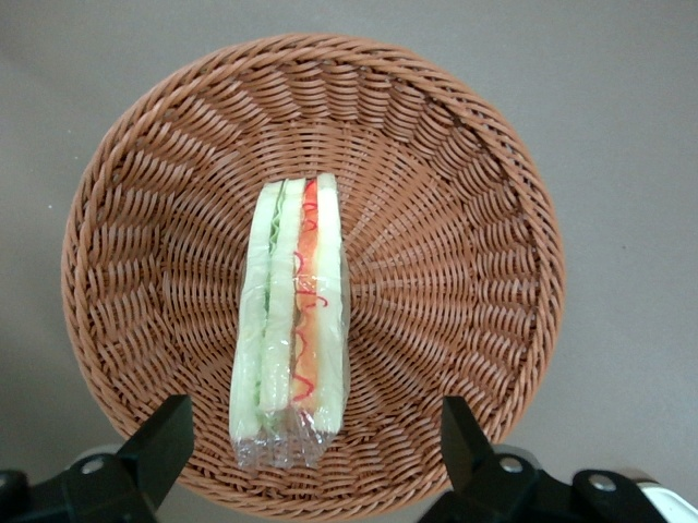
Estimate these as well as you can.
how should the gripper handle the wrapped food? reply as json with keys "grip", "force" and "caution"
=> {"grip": "close on both long sides near the middle", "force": "gentle", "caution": "it's soft, so don't squash it or tear the clear wrapper"}
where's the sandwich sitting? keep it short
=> inside the round wicker basket
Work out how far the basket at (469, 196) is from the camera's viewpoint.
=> Roughly 275 millimetres.
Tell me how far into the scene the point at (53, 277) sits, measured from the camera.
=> Roughly 293 millimetres.
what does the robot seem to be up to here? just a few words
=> probably picking or placing food
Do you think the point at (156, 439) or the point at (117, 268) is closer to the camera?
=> The point at (156, 439).
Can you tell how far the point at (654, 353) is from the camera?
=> Roughly 318 millimetres.
